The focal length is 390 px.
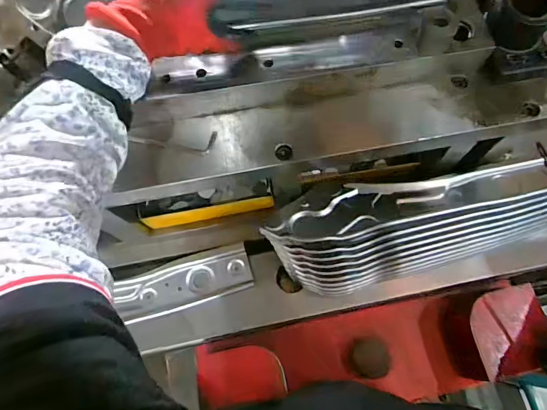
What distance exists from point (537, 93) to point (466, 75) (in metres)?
0.091

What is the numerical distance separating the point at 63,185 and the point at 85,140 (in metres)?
0.039

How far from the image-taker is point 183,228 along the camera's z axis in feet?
2.131

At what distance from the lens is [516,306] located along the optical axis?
0.551 metres

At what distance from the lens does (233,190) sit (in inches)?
24.67

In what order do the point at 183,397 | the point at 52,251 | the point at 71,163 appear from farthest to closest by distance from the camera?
the point at 183,397 > the point at 71,163 > the point at 52,251

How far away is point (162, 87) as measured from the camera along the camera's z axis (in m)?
0.448

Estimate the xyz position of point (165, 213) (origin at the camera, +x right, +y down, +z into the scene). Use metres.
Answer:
(-0.166, 0.013, 0.637)

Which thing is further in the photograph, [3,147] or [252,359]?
[252,359]

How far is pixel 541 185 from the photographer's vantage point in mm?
549

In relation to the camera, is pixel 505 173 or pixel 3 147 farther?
pixel 505 173

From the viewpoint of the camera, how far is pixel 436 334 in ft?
2.003

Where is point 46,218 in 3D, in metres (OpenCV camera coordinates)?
(-0.149, 0.009, 0.279)

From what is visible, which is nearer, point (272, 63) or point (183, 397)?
point (272, 63)

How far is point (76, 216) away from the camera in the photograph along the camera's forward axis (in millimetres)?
302

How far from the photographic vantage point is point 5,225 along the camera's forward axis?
0.877 feet

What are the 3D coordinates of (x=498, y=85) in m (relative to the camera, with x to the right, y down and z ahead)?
(0.293, -0.155, 0.480)

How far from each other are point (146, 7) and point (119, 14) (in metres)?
0.026

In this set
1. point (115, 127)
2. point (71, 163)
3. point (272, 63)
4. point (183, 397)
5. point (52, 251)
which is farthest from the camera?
point (183, 397)

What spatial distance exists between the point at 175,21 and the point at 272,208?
0.333m

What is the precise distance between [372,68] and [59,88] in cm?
31.4

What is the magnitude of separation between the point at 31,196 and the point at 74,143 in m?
0.050

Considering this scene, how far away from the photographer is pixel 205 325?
0.640m
